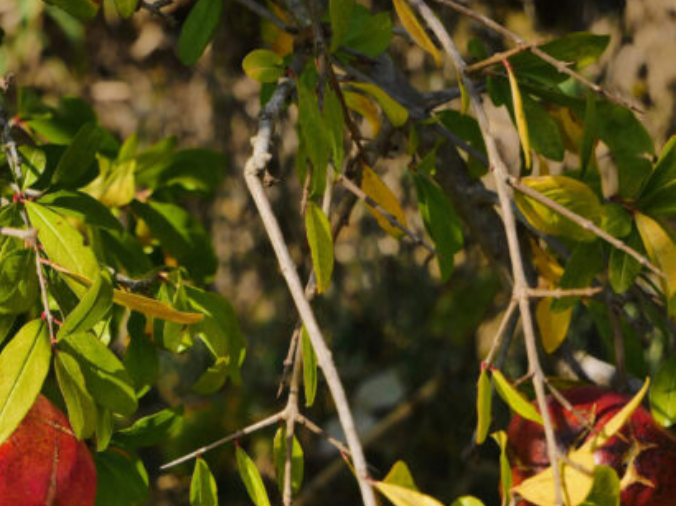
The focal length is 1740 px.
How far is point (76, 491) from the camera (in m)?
0.65
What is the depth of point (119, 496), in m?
0.75
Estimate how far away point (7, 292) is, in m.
0.62
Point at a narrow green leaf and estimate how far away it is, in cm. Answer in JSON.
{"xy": [14, 384], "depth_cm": 59.7}
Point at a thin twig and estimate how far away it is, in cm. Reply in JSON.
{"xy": [226, 439], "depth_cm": 68.3}
